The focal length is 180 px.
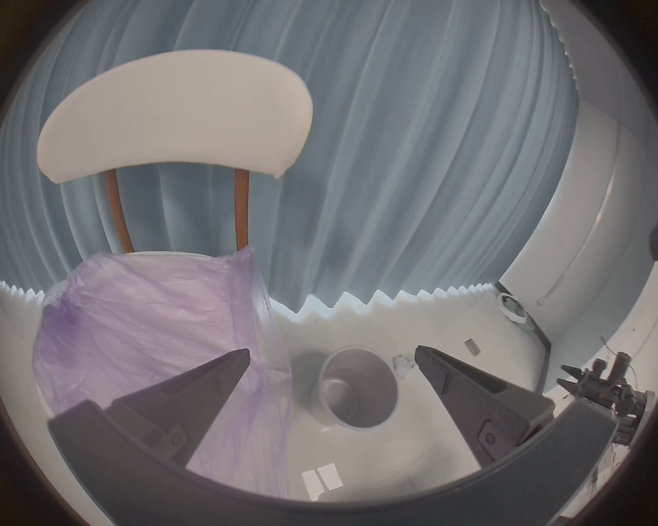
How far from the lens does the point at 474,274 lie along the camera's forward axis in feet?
3.882

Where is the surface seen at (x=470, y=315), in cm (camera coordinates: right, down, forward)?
(109.2, 40.6, 110.6)

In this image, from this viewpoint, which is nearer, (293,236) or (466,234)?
(293,236)

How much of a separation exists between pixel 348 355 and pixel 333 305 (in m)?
0.343

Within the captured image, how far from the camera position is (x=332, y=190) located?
45.8 centimetres

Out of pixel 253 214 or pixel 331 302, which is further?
pixel 331 302

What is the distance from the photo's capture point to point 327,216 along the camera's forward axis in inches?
20.67

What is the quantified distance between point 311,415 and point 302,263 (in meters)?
0.515

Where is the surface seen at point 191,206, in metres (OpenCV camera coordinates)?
(-0.362, -0.150, 0.385)

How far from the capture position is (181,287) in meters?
0.236

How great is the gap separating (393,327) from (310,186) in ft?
2.555

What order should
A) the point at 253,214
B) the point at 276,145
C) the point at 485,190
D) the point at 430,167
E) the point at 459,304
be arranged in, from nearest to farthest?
the point at 276,145 < the point at 253,214 < the point at 430,167 < the point at 485,190 < the point at 459,304

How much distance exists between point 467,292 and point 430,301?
64.1 cm

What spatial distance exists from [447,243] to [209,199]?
3.461 feet

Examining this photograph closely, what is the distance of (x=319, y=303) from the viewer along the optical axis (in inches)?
34.03

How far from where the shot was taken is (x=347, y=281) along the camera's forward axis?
76.7cm

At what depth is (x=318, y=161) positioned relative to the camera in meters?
0.399

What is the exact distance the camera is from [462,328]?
0.976 meters

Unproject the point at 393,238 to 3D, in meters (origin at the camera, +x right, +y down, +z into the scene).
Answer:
(0.259, -0.099, 0.676)

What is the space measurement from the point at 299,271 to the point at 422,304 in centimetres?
88.0

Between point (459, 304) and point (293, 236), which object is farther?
point (459, 304)

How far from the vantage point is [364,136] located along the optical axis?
0.434m

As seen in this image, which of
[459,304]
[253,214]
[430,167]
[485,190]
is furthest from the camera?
[459,304]
